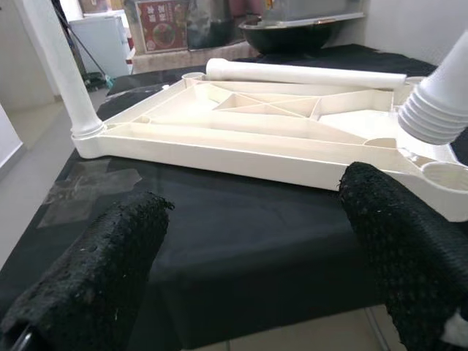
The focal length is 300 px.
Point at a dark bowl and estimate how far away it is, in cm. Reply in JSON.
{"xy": [272, 39], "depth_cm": 89.9}
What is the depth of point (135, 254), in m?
0.075
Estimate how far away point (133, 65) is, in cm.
111.3
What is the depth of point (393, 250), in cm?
7.2
